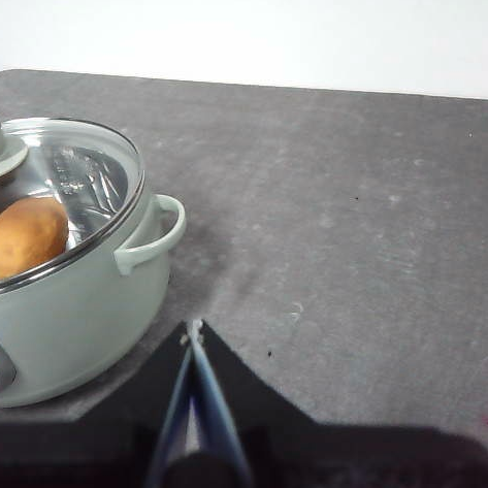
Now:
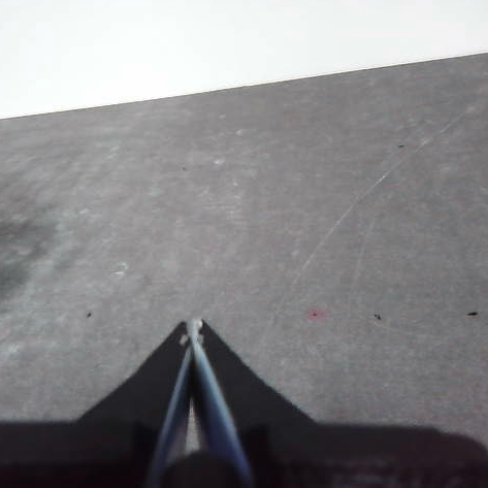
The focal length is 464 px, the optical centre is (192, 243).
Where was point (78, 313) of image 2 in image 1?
[260, 348]
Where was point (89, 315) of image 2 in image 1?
[269, 354]
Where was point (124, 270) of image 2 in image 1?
[299, 312]
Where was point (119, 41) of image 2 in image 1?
[302, 26]
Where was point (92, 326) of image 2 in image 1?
[273, 368]
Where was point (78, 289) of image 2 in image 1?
[258, 321]
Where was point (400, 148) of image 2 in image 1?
out of view
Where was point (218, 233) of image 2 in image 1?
[393, 295]
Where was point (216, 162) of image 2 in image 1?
[391, 198]
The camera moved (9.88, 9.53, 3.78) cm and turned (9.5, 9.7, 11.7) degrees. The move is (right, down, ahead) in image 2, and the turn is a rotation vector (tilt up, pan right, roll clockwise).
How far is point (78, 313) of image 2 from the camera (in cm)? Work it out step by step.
Same point in image 1: (260, 348)
Lens distortion: small
Corrected for the turn = (260, 348) rotated by (-9.5, -9.7, -11.7) degrees = (211, 421)
Parallax in x = 211 - 78 = 133 px
Pixels from centre = 211 - 192 = 19 px
Depth = (focal length * move right - pixels from centre * move ahead) / parallax = (464 * 9.88 - 19 * 3.78) / 133 = (4584.32 - 71.82) / 133 = 4512.5 / 133 = 33.9 cm
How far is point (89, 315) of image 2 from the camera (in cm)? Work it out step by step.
Same point in image 1: (269, 354)
Lens distortion: small
Corrected for the turn = (269, 354) rotated by (-9.5, -9.7, -11.7) degrees = (222, 425)
Parallax in x = 222 - 89 = 133 px
Pixels from centre = 222 - 192 = 30 px
Depth = (focal length * move right - pixels from centre * move ahead) / parallax = (464 * 9.88 - 30 * 3.78) / 133 = (4584.32 - 113.4) / 133 = 4470.92 / 133 = 33.6 cm
